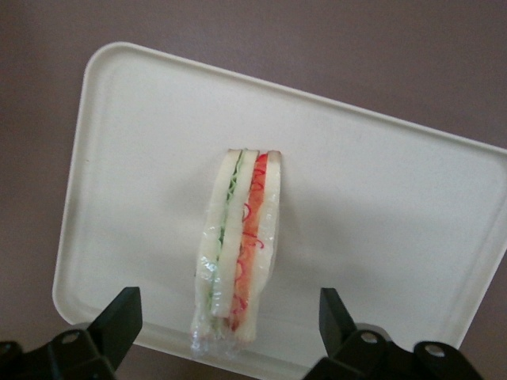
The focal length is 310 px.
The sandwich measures 5 cm across.
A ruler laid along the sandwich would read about 14 cm.
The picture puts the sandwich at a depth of 21 cm.
